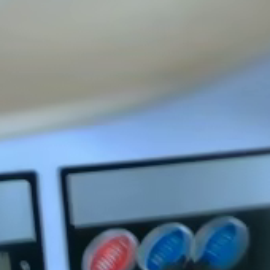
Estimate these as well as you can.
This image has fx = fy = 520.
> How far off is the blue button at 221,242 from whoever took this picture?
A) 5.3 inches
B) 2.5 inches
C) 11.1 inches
A)
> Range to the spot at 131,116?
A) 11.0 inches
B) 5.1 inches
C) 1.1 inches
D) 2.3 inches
B)
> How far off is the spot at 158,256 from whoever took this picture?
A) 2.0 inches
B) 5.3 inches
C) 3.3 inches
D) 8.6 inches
B)
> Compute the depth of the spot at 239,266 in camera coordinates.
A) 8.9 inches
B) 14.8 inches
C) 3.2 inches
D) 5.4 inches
D)
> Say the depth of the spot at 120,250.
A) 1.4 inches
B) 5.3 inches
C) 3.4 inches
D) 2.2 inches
B)
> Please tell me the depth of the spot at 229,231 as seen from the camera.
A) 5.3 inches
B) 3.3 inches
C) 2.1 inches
A)
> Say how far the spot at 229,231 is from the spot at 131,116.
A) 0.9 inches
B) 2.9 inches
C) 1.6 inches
C)
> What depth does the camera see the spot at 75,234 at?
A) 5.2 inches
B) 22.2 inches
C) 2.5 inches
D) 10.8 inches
A)
